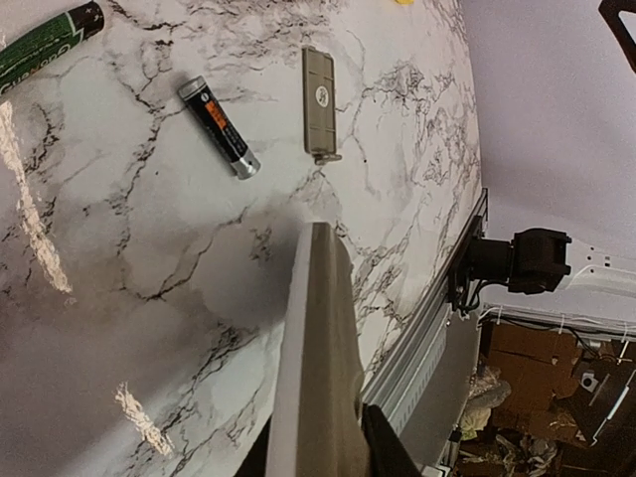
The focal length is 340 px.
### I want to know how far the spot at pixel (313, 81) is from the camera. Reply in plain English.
From the viewpoint of this photo, the spot at pixel (313, 81) is 15.5 centimeters away.

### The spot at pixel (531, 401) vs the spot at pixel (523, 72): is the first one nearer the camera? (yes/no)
no

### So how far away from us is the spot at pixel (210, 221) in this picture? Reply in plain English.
The distance from the camera to the spot at pixel (210, 221) comes out to 11.8 centimeters.

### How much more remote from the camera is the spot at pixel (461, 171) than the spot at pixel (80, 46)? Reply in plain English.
The spot at pixel (461, 171) sits deeper in the scene than the spot at pixel (80, 46), by 36.4 centimeters.

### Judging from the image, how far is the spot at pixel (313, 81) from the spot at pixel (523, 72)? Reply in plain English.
The real-world distance between the spot at pixel (313, 81) and the spot at pixel (523, 72) is approximately 53.7 centimeters.

